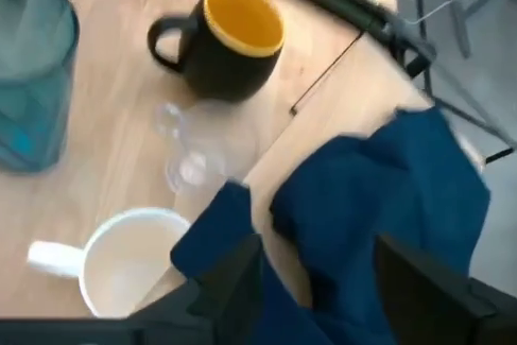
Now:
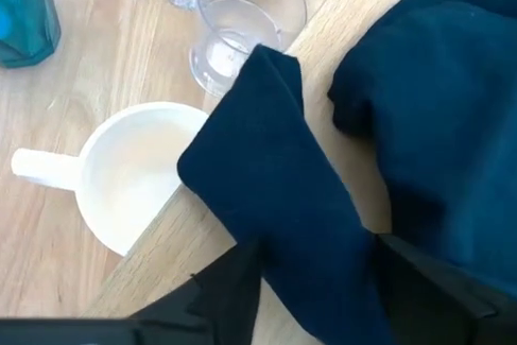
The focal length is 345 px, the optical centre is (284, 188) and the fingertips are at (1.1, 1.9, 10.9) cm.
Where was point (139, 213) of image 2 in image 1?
[126, 296]
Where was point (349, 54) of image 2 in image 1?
[283, 185]
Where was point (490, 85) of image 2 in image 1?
[368, 206]
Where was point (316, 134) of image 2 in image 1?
[262, 234]
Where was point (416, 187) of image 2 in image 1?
[323, 273]
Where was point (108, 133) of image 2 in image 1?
[110, 230]
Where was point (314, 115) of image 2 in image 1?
[260, 222]
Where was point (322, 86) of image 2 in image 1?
[265, 203]
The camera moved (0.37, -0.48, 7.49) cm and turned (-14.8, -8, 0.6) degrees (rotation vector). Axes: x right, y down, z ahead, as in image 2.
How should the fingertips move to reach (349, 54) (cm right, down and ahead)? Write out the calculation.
Same point in image 1: (283, 185)
Lens distortion: small
Without the rotation = (283, 185) rotated by (14.8, 8, -0.6) degrees = (332, 93)
Disparity in y = 93 - 54 = 39 px
Pixels from centre = 93 - 188 = -95 px
Depth = (focal length * move down - pixels from centre * move ahead) / disparity = (345 * (-0.48) - (-95) * 7.49) / 39 = (-165.6 - (-711.55)) / 39 = 545.95 / 39 = 14.0 cm
Right of the camera = (x - centre x) * depth / focal length = (349 - 284) * 14.0 / 345 = 2.6 cm
Down from the camera = (y - centre y) * depth / focal length = (54 - 188) * 14.0 / 345 = -5.4 cm
From the fingertips = (right, down, depth) - fingertips = (2.6, -5.4, 14.0) - (1.1, 1.9, 10.9) = (1.5, -7.3, 3.1) cm
Would the fingertips close on that exact spot? no
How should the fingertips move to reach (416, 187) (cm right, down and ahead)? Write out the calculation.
Same point in image 1: (323, 273)
Lens distortion: small
Without the rotation = (323, 273) rotated by (14.8, 8, -0.6) degrees = (372, 182)
Disparity in x = 372 - 416 = -44 px
Pixels from centre = 372 - 284 = 88 px
Depth = (focal length * move right - pixels from centre * move ahead) / disparity = (345 * 0.37 - 88 * 7.49) / (-44) = (127.65 - 659.12) / (-44) = -531.47 / (-44) = 12.1 cm
Right of the camera = (x - centre x) * depth / focal length = (416 - 284) * 12.1 / 345 = 4.6 cm
Down from the camera = (y - centre y) * depth / focal length = (187 - 188) * 12.1 / 345 = 0.0 cm
From the fingertips = (right, down, depth) - fingertips = (4.6, 0.0, 12.1) - (1.1, 1.9, 10.9) = (3.5, -1.9, 1.2) cm
Would the fingertips close on that exact spot? no
